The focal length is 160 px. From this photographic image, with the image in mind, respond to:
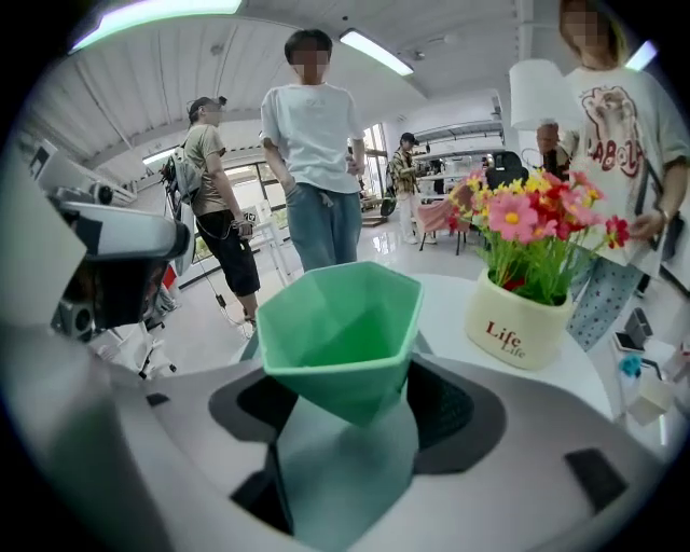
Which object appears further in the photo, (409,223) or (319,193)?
(409,223)

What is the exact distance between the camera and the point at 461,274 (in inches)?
56.56

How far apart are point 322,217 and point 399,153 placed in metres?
1.97

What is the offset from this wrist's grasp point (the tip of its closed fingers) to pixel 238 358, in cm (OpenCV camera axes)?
(-15.8, 7.4, 9.6)

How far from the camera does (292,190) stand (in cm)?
56.6

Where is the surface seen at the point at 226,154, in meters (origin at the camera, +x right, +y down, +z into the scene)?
(-3.038, -3.001, 2.955)

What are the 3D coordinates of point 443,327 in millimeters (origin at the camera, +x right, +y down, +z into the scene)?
(127, 70, 194)

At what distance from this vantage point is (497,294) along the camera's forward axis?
13.0cm

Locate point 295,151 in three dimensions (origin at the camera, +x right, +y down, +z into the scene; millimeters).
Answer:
(-209, -490, 541)

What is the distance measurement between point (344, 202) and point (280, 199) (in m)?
4.34

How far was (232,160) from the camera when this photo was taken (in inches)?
121.95

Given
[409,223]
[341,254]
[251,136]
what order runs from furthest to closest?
[251,136], [409,223], [341,254]

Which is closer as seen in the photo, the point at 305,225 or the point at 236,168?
the point at 305,225

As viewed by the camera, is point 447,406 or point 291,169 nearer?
point 447,406

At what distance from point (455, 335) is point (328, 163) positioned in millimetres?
670

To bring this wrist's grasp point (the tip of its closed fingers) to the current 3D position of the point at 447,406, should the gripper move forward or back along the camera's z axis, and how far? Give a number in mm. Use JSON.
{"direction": "back", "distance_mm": 50}

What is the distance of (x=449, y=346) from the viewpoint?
0.17 metres

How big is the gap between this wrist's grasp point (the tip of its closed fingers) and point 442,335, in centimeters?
14.9

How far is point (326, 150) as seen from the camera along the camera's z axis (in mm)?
551

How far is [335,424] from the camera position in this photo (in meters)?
0.12

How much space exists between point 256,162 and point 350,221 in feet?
14.92

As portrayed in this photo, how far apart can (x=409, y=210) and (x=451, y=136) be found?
1.97m

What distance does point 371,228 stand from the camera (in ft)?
12.68

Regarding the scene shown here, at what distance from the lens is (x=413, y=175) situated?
1.91 metres

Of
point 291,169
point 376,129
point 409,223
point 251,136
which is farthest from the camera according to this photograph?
point 376,129

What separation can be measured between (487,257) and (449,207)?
185.3 centimetres

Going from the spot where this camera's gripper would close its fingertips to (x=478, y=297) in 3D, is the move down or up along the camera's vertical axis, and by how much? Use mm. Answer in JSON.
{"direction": "up", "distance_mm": 27}
